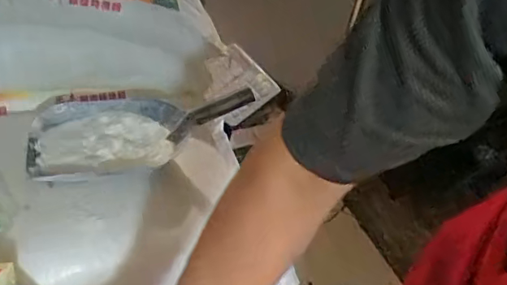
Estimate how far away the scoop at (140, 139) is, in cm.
82.1
